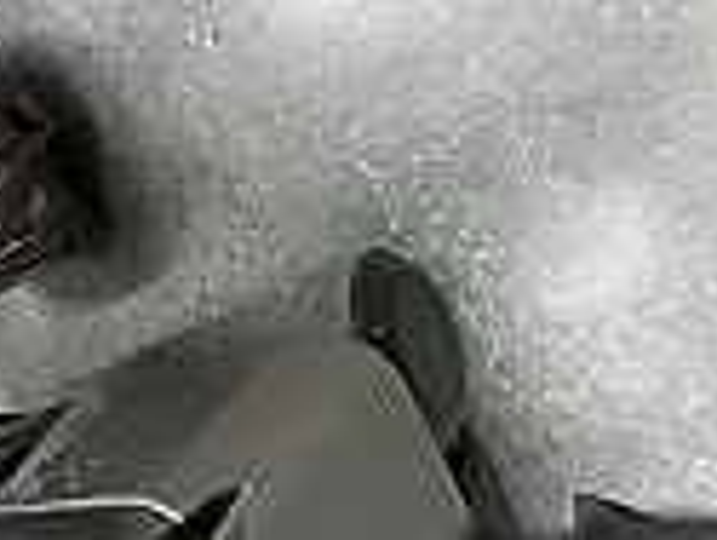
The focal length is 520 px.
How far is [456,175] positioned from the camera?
36.5cm

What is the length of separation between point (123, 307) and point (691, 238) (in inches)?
20.09

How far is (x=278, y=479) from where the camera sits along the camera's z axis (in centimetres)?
18.3

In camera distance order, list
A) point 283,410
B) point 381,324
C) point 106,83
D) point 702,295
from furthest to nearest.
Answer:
point 106,83 → point 702,295 → point 381,324 → point 283,410

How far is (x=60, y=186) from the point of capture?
434mm

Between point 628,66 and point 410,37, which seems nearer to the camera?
point 628,66

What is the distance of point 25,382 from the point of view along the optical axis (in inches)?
26.29

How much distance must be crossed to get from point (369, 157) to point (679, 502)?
1.072 ft

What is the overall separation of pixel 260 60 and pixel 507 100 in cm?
19.1

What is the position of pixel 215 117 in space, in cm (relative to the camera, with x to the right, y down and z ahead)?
(-12.1, -12.8, 43.3)

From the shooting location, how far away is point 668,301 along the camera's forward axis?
335 mm

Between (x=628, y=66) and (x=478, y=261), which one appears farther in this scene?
(x=478, y=261)

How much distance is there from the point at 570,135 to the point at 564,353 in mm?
150

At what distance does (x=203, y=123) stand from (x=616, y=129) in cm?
31.6

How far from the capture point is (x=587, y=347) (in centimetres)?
36.3

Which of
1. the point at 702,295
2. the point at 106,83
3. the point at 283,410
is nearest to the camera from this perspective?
the point at 283,410

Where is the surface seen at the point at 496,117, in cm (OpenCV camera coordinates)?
(9.0, -10.0, 34.5)

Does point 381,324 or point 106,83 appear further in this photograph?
point 106,83

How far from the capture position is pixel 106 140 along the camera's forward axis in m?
0.491

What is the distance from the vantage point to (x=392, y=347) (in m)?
0.295

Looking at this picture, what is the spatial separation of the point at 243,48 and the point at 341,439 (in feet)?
1.060

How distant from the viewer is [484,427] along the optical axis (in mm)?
411

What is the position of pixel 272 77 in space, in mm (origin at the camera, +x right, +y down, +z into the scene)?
(-67, -150, 402)
